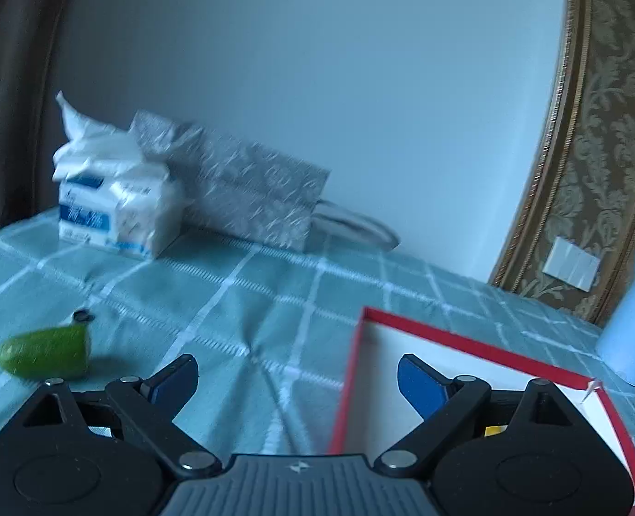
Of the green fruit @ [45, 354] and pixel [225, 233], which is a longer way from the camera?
Pixel [225, 233]
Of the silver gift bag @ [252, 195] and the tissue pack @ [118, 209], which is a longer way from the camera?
The silver gift bag
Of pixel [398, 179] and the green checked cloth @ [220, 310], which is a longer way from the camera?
Pixel [398, 179]
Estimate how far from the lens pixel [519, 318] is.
49.8 cm
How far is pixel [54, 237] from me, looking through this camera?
31.2 cm
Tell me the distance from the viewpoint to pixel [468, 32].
56.6 cm
